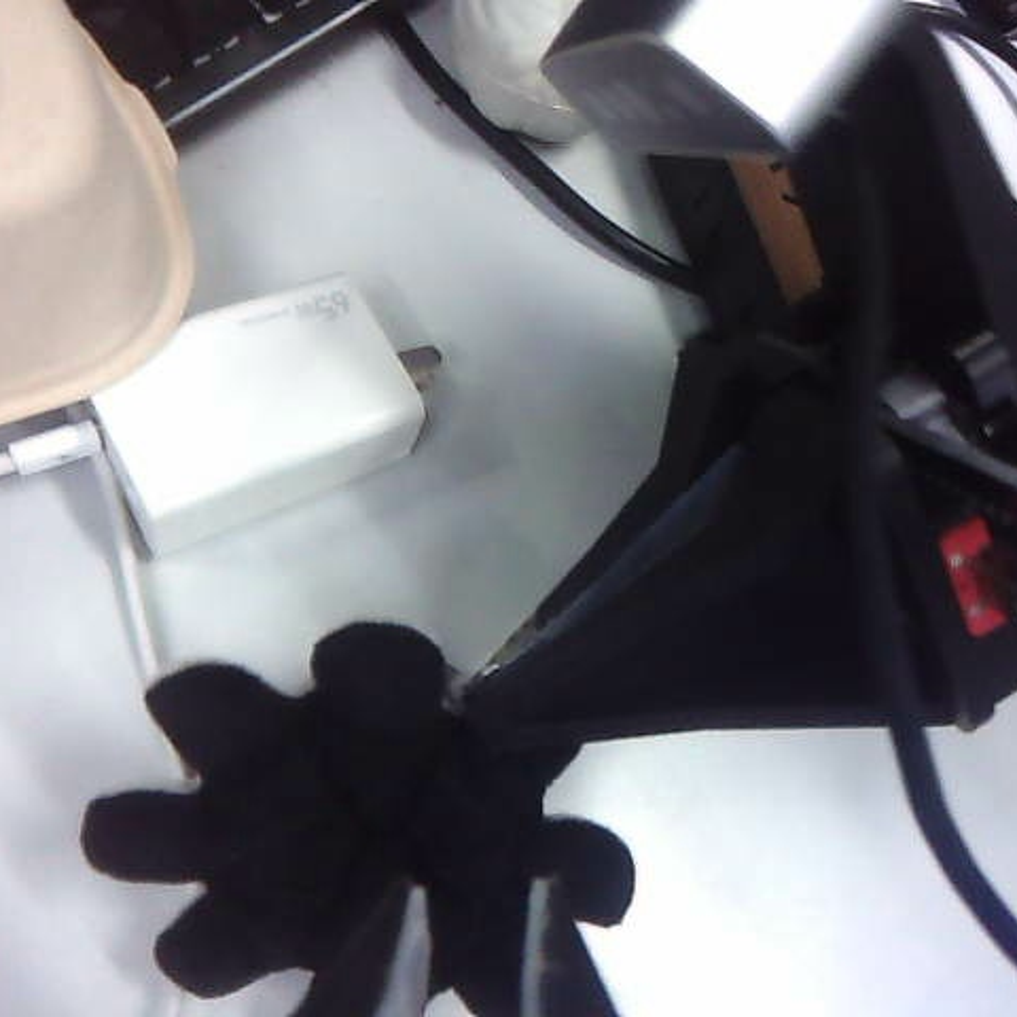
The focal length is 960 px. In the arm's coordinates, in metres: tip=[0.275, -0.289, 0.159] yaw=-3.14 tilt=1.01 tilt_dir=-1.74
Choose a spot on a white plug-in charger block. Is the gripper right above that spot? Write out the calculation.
White plug-in charger block: at (278, 397)
Going straight down, the gripper lands at: (358, 957)
Gap right in the image ≈ -0.036 m
Gap up in the image ≈ 0.112 m
Image right, in the arm's axes = (cos(yaw), sin(yaw)) = (cos(-3.14), sin(-3.14)) = (-1.000, -0.002)
Image up, in the arm's axes = (-sin(yaw), cos(yaw)) = (0.002, -1.000)
Move = gap right × image right + gap up × image up = -0.036 × (-1.000, -0.002) + 0.112 × (0.002, -1.000) = (0.036, -0.112) m
New position = tip + move = (0.275, -0.289) + (0.036, -0.112) = (0.311, -0.401) m
Distance to move = √(0.036² + (-0.112)²) = 0.118 m
Lined up (within 0.02 m)? 0.118 ≥ 0.02, so no
